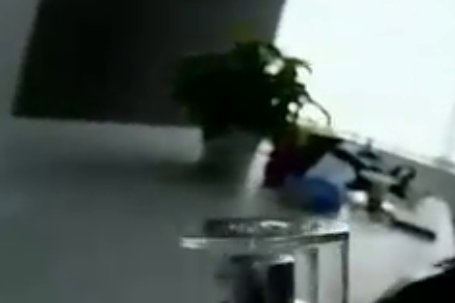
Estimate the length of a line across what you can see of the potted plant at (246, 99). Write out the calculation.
Real size ~ 29.1 cm
Endpoints: (194, 122), (304, 76)
Size in the image = sqrt((304 - 194)**2 + (122 - 76)**2) = 119 px
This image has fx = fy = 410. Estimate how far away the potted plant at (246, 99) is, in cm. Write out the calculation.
Depth = focal length * real size / size in the image = 410 * 29.1 / 119 = 100.3 cm
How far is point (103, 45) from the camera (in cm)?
278.5
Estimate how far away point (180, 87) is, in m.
0.989
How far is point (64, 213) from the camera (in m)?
0.496
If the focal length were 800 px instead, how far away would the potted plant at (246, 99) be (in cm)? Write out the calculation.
Depth = focal length * real size / size in the image = 800 * 29.1 / 119 = 195.6 cm
